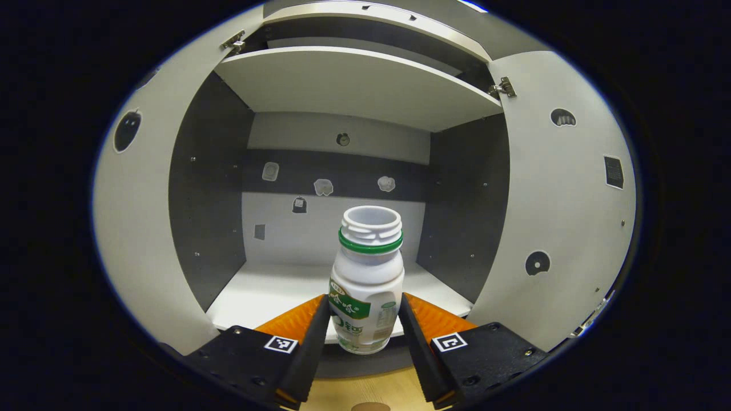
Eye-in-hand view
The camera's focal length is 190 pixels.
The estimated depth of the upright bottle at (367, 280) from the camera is 9.8 centimeters.
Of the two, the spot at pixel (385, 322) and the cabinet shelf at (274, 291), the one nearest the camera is the spot at pixel (385, 322).
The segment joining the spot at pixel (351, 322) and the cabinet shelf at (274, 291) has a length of 27.5 centimeters.
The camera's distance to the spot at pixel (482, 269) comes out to 27.9 centimeters.
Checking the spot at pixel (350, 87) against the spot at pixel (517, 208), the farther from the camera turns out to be the spot at pixel (350, 87).
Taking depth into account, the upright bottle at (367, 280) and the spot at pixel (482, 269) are 29.9 centimeters apart.
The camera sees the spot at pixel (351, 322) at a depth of 11.1 centimeters.
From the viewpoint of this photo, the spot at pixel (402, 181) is 48.0 centimeters away.
